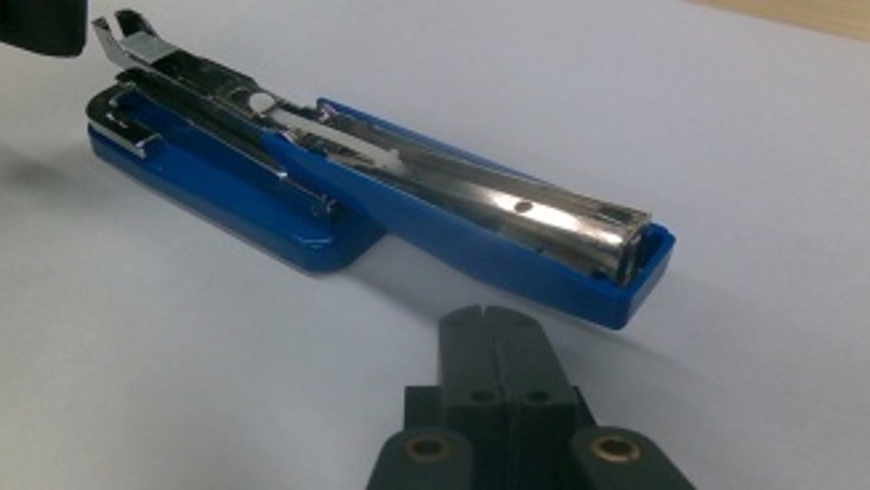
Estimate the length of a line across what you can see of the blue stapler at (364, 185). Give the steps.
Real span: about 4.4 cm
Opposite edges: (332, 267), (389, 123)
Span in the image = sqrt((389 - 332)^2 + (267 - 123)^2) = 155 px
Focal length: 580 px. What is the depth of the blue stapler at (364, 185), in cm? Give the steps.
Distance from the camera = focal length * real span / span in the image = 580 * 4.4 / 155 = 16.5 cm
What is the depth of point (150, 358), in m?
0.156
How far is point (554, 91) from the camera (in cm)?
22.9
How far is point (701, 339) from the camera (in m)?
0.149
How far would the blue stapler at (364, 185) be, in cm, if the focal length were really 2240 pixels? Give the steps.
Distance from the camera = focal length * real span / span in the image = 2240 * 4.4 / 155 = 63.6 cm
